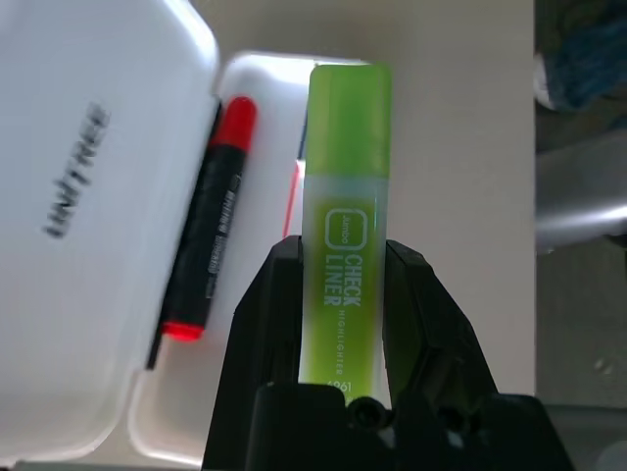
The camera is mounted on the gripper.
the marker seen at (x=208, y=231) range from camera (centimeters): 18
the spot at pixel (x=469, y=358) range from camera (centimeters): 8
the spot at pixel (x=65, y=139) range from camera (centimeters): 14
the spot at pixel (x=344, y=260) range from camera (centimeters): 11
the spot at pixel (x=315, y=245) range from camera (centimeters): 11
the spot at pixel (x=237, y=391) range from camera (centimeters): 7
